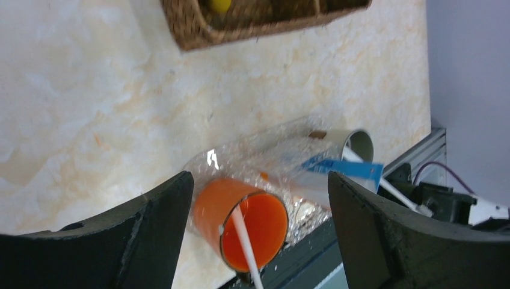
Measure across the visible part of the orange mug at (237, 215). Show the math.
Physical span ≈ 11.4 cm
Opposite edges: (207, 185), (276, 254)
Apparent span = √((276 − 207)² + (254 − 185)²) = 98 px
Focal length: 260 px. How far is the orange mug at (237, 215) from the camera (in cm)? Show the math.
Distance from the camera = focal length × physical span ÷ apparent span = 260 × 11.4 ÷ 98 = 30.2 cm
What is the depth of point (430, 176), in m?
0.71
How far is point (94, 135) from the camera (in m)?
0.26
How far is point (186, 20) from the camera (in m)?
0.24
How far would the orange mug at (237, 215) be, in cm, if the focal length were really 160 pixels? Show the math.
Distance from the camera = focal length × physical span ÷ apparent span = 160 × 11.4 ÷ 98 = 18.6 cm
